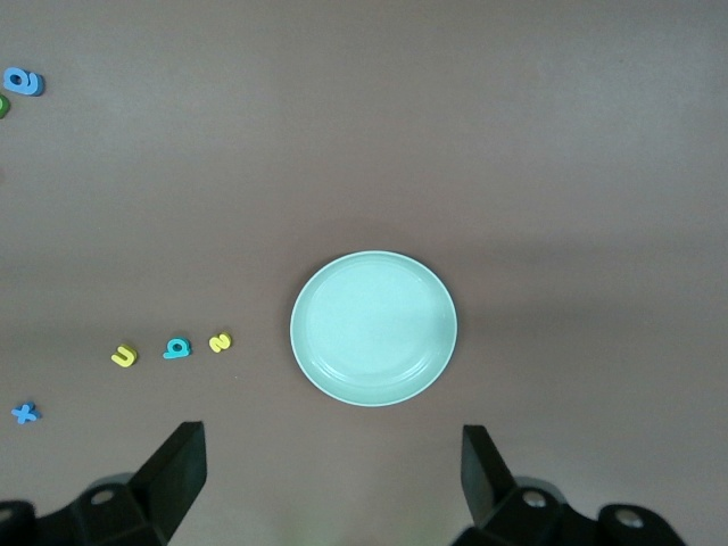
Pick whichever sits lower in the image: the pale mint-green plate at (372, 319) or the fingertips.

the fingertips

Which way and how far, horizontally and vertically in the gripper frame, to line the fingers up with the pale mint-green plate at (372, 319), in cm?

right by 2.1cm and down by 3.9cm

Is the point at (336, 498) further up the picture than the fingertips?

no

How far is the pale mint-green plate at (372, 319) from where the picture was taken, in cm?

around 54.4cm

